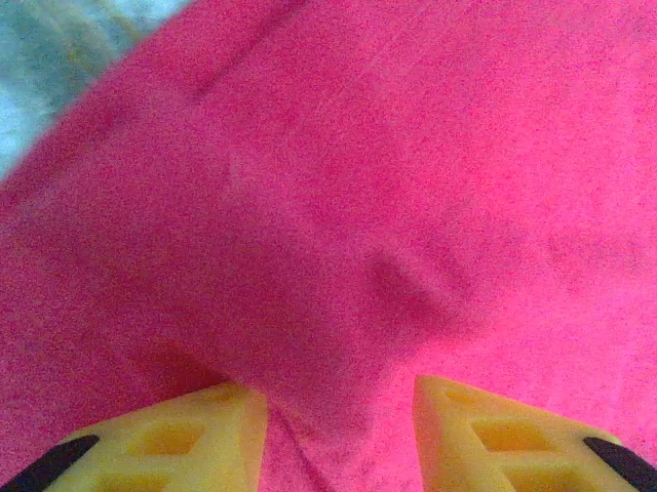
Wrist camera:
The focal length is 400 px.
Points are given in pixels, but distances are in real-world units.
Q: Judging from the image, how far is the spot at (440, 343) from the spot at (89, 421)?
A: 0.085 m
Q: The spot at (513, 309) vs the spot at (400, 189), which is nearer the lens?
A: the spot at (400, 189)
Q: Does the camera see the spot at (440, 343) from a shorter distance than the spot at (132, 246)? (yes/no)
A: no
